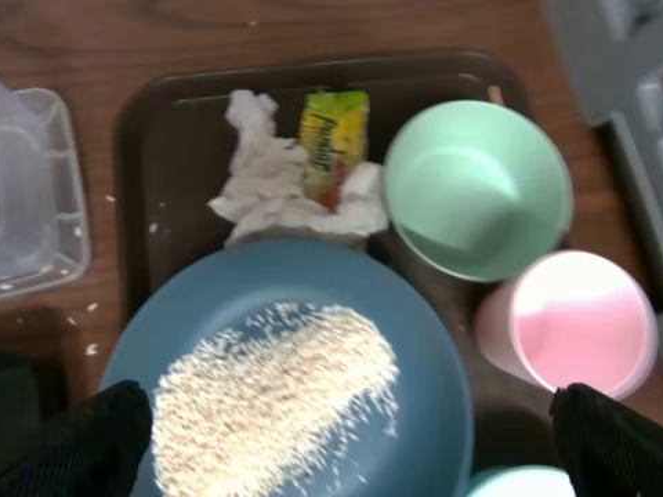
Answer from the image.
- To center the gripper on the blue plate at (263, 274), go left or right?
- Left, that's it.
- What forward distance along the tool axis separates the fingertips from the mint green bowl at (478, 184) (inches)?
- 9 in from the fingertips.
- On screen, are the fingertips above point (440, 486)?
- Yes.
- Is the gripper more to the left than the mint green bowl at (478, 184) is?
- yes
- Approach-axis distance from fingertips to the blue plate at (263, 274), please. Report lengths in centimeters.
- Close to 17 cm.
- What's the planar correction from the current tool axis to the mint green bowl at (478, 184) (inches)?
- It's 4 in to the right and 1 in down in the gripper's frame.
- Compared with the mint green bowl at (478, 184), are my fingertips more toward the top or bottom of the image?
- The fingertips are nearer the bottom of the image than the mint green bowl at (478, 184).
